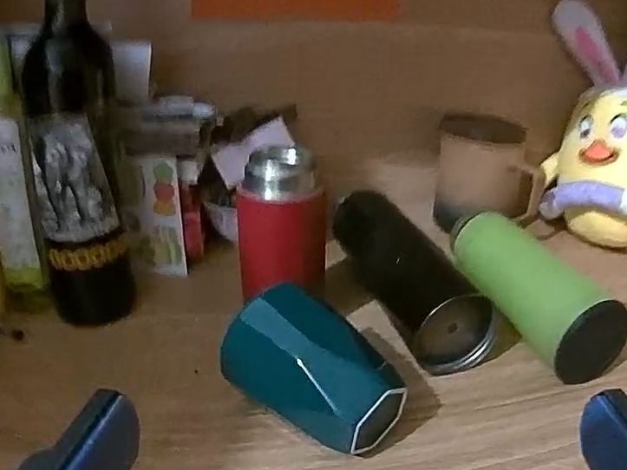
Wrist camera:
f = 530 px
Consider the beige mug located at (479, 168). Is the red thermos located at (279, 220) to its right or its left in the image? left
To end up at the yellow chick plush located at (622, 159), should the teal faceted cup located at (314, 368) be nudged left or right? right
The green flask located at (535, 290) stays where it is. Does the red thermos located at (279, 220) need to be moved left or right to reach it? right
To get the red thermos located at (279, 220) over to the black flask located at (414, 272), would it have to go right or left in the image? right
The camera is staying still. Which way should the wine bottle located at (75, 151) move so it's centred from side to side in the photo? right
